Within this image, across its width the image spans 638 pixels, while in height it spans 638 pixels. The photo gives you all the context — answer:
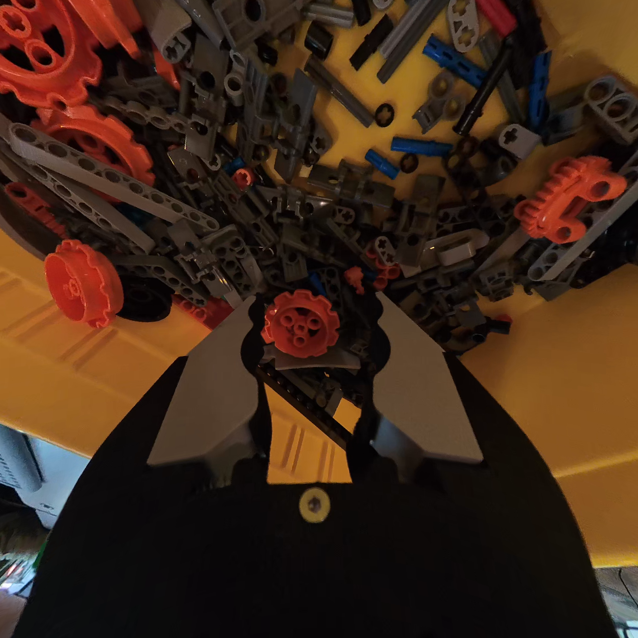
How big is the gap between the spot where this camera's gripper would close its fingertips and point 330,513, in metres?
0.115

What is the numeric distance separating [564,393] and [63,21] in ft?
0.748

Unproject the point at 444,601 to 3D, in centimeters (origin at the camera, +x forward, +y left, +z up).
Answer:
(4.0, -1.9, -4.2)

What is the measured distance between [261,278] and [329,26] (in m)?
0.098

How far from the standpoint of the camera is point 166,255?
0.434ft

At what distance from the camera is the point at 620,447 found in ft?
0.302

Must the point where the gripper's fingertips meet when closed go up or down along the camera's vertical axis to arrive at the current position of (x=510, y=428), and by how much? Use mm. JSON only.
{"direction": "down", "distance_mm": 41}

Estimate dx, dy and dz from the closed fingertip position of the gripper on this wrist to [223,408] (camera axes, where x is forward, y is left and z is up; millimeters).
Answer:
(-80, 25, -38)

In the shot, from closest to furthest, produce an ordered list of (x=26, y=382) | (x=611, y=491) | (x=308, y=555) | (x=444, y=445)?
(x=308, y=555)
(x=444, y=445)
(x=611, y=491)
(x=26, y=382)

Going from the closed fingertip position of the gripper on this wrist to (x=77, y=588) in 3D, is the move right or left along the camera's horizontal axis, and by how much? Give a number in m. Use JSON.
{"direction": "left", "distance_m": 0.038}

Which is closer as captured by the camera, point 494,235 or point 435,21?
point 435,21

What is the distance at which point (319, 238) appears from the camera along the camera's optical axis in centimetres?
12.8

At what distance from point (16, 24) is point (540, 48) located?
6.56 inches

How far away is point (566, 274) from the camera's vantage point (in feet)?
0.395

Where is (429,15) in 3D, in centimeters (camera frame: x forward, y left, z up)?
(8.5, -3.5, 9.7)

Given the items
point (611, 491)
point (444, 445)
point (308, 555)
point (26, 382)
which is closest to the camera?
point (308, 555)

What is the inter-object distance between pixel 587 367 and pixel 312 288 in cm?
12.5

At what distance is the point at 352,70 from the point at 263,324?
106 millimetres

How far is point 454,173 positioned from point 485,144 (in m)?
0.014

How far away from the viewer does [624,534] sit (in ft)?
0.272

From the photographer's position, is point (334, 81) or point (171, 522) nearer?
point (171, 522)

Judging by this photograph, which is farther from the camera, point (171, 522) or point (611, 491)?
point (611, 491)

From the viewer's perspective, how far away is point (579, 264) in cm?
11.7

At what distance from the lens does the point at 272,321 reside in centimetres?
13.7

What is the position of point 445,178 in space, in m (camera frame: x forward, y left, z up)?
(0.115, -0.054, 0.060)

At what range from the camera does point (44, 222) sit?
12.4 cm

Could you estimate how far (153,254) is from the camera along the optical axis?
0.132m
